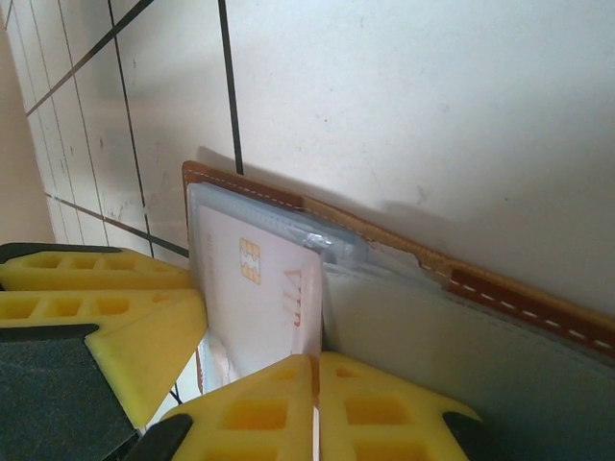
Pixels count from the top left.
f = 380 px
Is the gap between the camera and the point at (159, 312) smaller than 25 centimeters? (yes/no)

yes

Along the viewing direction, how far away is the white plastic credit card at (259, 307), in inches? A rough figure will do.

around 4 inches

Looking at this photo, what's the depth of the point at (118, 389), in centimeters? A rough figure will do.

around 10 centimeters

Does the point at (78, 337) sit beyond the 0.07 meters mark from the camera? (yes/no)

yes

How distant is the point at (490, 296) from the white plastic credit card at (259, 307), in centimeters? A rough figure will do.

around 6 centimeters

